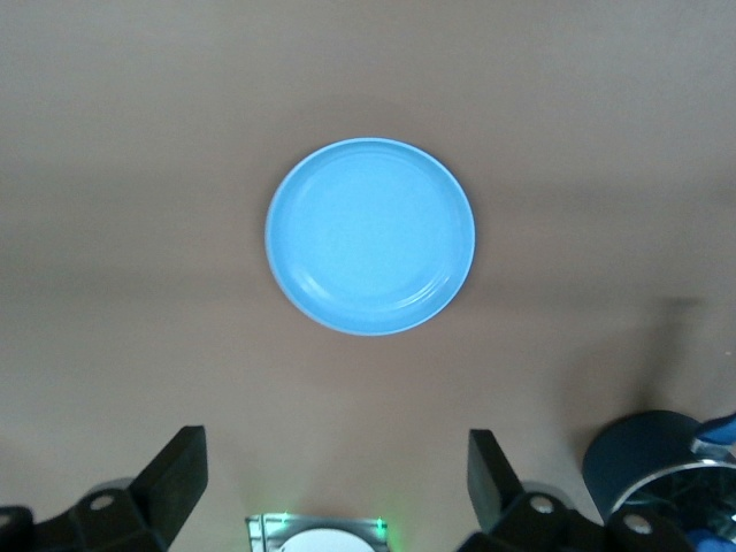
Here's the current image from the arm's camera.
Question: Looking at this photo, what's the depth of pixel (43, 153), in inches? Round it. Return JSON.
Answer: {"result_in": 17}

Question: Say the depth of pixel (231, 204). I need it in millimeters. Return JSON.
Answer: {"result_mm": 440}

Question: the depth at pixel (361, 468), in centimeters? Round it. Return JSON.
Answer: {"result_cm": 58}

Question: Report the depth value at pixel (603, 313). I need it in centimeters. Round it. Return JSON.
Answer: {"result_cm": 48}

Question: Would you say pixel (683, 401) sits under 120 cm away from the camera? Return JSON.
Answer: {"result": true}

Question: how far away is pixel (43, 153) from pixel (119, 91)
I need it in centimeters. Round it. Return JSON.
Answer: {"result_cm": 10}

